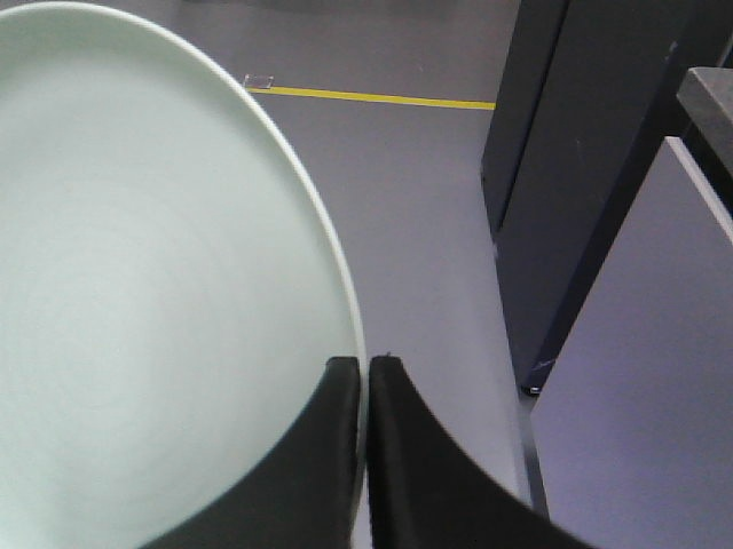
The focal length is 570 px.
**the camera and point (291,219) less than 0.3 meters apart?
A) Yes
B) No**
A)

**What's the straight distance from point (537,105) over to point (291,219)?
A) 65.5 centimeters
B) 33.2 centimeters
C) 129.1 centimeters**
C)

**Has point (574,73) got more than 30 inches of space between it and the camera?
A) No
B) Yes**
B)

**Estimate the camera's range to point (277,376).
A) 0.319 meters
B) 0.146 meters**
B)

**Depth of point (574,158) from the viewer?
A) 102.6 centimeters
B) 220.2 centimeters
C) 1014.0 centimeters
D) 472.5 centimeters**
A)

